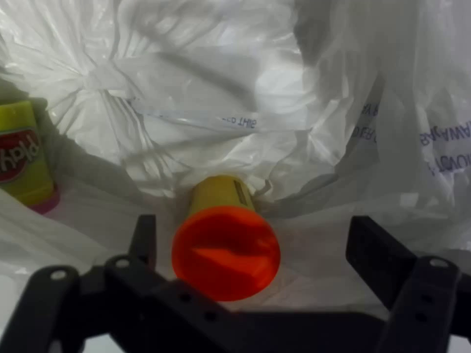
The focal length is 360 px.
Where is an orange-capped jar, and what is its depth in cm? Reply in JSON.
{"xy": [225, 250], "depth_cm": 15.9}
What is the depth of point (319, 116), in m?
0.183
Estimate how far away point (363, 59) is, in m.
0.162
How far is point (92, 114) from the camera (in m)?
0.192
